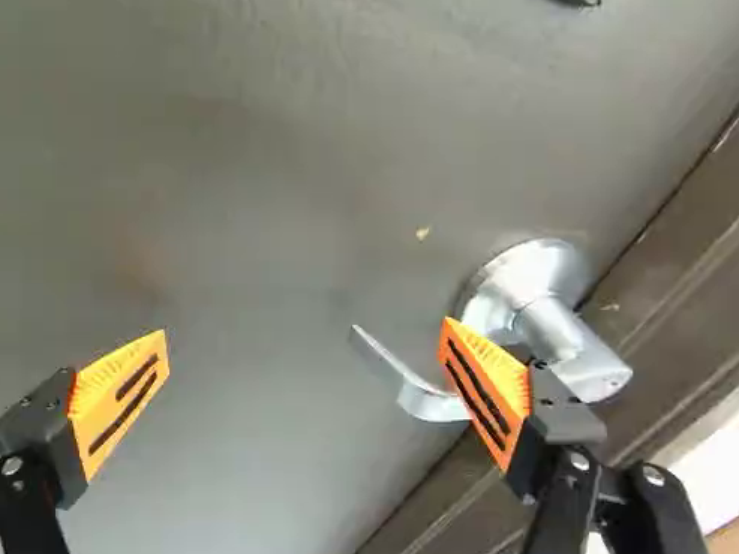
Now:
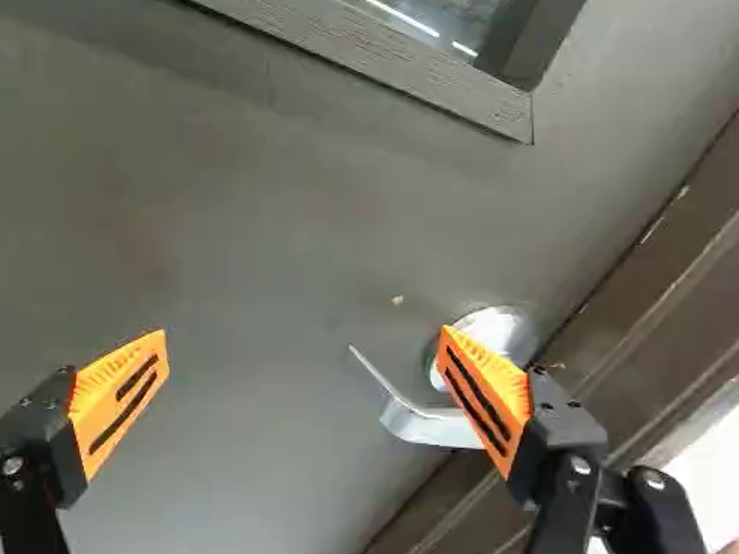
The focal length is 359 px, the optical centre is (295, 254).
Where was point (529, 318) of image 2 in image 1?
[580, 249]
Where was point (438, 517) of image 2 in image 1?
[467, 485]
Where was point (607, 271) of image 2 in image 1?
[670, 192]
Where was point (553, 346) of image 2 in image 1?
[606, 283]
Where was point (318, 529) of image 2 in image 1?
[336, 502]
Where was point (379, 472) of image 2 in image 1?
[401, 440]
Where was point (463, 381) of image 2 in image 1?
on the gripper
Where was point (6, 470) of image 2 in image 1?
on the gripper
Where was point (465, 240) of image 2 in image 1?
[505, 152]
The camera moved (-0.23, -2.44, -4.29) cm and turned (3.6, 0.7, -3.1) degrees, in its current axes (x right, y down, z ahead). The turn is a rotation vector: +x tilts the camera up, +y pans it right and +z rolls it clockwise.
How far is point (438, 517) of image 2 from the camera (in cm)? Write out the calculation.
Match in image 1: (467, 485)
Lens distortion: small
With the camera's turn undone = (467, 485) rotated by (-3.6, -0.7, 3.1) degrees = (455, 526)
Disparity in x = 455 − 438 = 17 px
Pixels from centre = 455 − 295 = 160 px
Depth = (focal length × move right − pixels from centre × move ahead) / disparity = (359 × (-0.23) − 160 × (-4.29)) / 17 = (-82.57 − (-686.4)) / 17 = 603.83 / 17 = 35.5 cm
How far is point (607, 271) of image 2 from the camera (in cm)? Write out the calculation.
Match in image 1: (670, 192)
Lens distortion: too large to triangulate
Depth ≈ 26.0 cm
